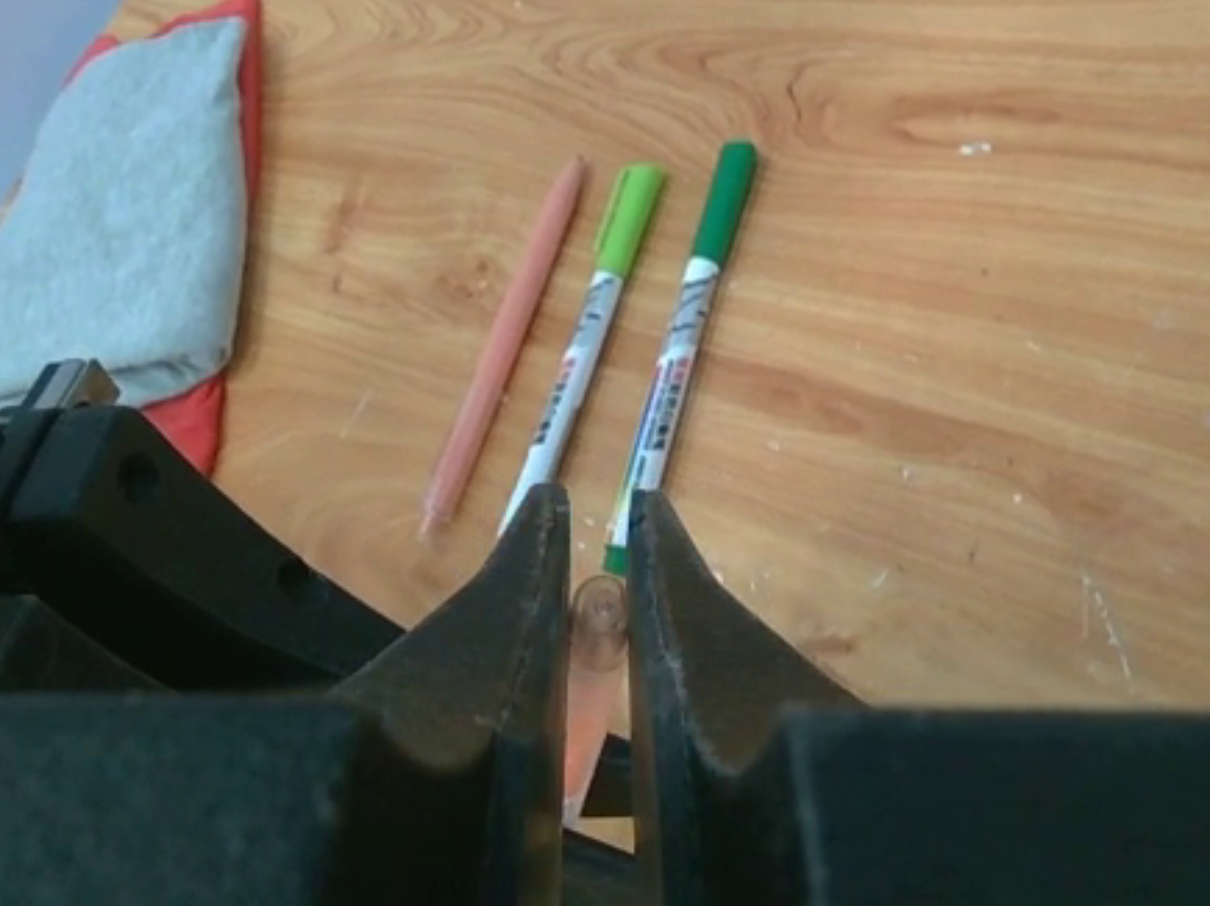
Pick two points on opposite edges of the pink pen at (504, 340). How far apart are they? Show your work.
True size ≈ 13.9 cm
Endpoints: (429, 529), (577, 160)
Apparent size = sqrt((577 - 429)^2 + (529 - 160)^2) = 398 px
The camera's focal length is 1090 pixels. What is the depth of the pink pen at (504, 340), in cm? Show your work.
Depth = focal length * true size / apparent size = 1090 * 13.9 / 398 = 38.1 cm
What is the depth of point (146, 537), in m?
0.15
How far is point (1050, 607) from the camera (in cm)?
25.2
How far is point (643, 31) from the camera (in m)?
0.41
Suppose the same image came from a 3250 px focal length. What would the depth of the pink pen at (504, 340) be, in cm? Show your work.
Depth = focal length * true size / apparent size = 3250 * 13.9 / 398 = 113.5 cm
